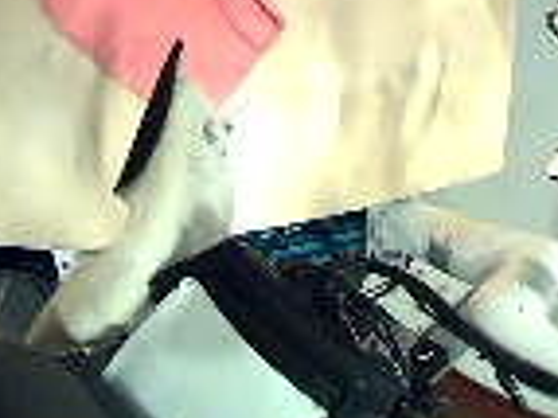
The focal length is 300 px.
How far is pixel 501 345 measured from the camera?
260 mm

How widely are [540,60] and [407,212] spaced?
2.959 ft

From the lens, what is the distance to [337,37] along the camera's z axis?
0.323 metres

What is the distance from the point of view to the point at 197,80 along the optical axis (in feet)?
0.945

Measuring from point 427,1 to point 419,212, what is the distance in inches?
13.89

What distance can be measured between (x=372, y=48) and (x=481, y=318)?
14.41 inches

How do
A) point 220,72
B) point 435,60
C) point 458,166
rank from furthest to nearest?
point 458,166 > point 435,60 > point 220,72

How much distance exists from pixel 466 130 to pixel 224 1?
19.57 inches

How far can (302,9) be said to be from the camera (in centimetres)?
29.3

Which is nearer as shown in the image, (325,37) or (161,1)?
(161,1)

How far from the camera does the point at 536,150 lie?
81.9 cm

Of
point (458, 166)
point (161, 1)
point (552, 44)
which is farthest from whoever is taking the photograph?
point (552, 44)

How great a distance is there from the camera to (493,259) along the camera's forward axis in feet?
1.096

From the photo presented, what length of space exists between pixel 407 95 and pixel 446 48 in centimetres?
13.1

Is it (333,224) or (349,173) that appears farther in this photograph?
(333,224)

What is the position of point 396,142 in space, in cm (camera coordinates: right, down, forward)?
(17.5, -9.7, 42.5)

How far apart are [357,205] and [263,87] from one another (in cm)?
21.8

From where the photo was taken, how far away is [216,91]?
11.73 inches

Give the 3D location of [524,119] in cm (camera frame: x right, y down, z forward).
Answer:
(90.9, -28.6, 81.8)

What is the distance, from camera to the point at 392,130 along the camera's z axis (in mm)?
414

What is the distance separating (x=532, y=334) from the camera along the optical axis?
0.774 ft

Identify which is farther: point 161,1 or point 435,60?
point 435,60

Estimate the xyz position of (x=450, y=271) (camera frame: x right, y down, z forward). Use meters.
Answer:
(0.236, 0.106, 0.397)
